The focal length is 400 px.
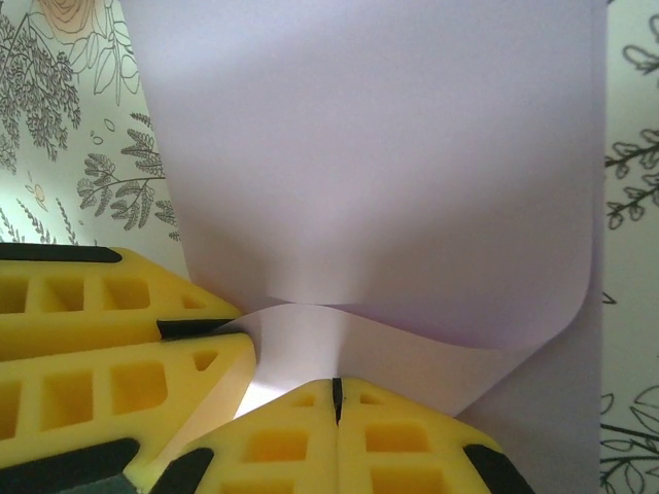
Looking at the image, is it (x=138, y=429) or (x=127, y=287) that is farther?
(x=127, y=287)

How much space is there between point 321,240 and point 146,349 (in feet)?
0.143

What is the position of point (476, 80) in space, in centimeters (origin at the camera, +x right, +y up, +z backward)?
(2.2, 2.5, -6.0)

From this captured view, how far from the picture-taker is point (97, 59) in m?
0.115

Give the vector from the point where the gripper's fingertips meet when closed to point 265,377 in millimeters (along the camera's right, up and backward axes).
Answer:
(-19, 1, -14)

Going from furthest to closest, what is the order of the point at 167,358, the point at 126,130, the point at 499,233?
the point at 126,130, the point at 167,358, the point at 499,233

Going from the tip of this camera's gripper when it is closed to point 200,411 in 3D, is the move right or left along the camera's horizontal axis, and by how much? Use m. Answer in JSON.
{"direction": "left", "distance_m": 0.028}

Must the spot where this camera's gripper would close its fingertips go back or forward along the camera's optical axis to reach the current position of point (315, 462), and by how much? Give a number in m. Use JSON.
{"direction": "back", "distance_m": 0.034}

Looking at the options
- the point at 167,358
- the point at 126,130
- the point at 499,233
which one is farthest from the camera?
the point at 126,130

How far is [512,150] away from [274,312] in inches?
2.51

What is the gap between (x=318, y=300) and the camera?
0.301ft

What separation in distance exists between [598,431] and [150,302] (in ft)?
0.304

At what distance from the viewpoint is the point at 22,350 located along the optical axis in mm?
79

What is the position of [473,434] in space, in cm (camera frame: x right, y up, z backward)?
(2.3, -3.1, -6.6)

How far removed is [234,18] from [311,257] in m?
0.053

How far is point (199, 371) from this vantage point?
90 mm

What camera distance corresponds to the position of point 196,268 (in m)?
0.115

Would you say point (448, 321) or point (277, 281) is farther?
point (277, 281)

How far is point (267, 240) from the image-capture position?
9.6cm

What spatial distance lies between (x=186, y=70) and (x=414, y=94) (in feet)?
0.193

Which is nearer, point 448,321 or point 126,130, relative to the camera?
point 448,321

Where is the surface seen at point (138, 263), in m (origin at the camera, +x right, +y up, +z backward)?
(-0.050, -0.004, -0.103)

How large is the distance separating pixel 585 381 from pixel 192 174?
96 mm

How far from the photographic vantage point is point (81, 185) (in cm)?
14.2

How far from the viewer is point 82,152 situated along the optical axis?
5.33 inches

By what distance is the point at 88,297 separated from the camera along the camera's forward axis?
0.292 ft

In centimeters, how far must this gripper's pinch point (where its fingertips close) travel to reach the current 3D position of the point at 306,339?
1.6
